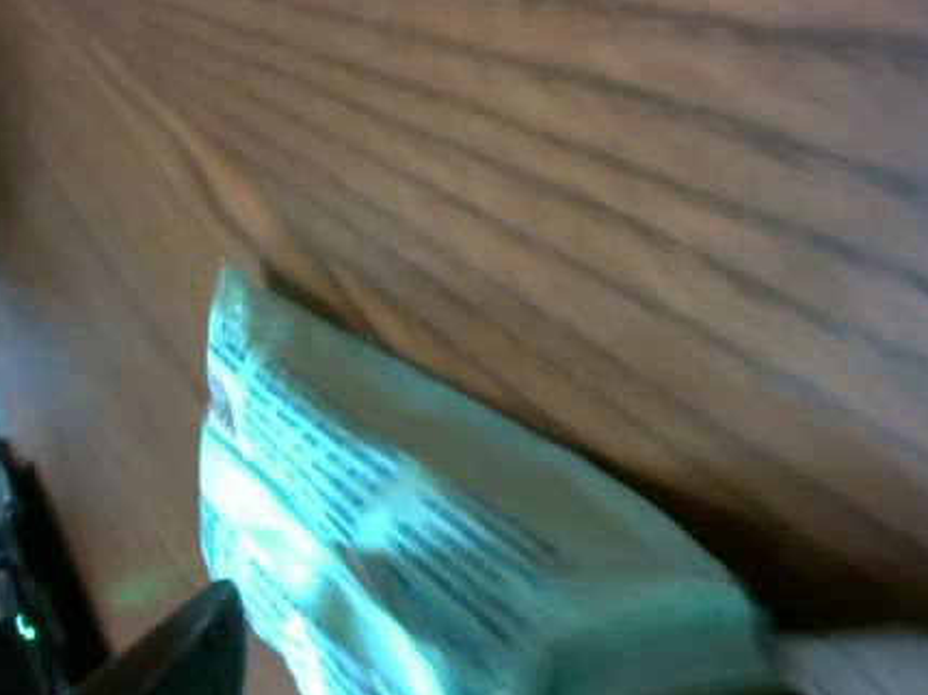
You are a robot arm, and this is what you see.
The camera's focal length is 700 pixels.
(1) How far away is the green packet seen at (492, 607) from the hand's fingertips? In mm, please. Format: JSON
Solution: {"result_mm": 18}
